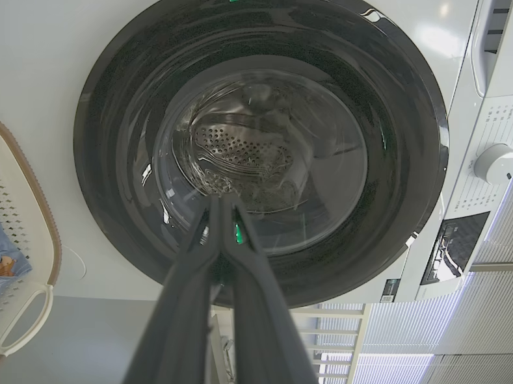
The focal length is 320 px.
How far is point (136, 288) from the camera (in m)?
0.584
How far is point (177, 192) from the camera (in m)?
0.482
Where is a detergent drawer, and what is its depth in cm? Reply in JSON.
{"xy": [504, 5], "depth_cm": 31.0}
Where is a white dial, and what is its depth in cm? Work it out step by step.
Position in the image: (496, 163)
Edges: (486, 181), (509, 146)
Size in pixels = sqrt((509 - 486)^2 + (181 - 146)^2) = 42 px
Real size: about 5.1 cm
Depth = focal length * real size / size in pixels = 320 * 5.1 / 42 = 38.9 cm
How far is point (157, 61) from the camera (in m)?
0.332
